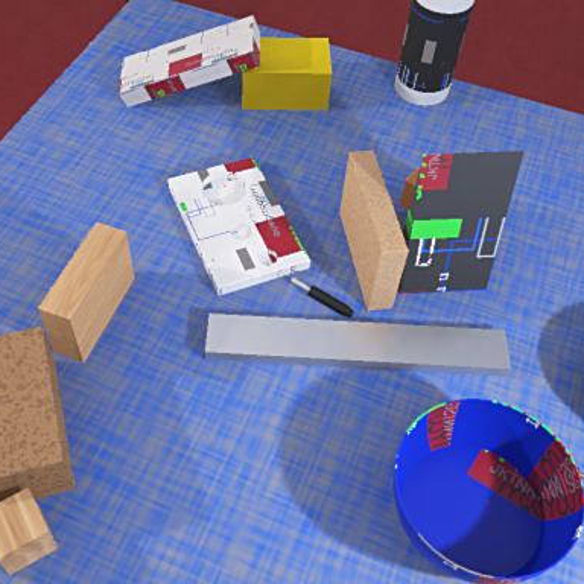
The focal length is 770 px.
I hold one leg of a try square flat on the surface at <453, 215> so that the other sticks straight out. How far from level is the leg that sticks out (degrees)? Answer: About 12°.
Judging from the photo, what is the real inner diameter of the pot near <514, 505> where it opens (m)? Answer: About 0.110 m.
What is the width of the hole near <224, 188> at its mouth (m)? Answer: About 0.039 m.
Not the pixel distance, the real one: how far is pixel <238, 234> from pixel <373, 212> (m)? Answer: About 0.121 m.
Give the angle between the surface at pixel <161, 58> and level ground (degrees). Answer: About 22°.
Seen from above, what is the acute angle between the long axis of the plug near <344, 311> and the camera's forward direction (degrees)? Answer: About 60°.
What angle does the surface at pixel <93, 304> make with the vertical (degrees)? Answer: About 0°.
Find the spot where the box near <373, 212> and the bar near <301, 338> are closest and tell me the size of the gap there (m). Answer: About 0.017 m.
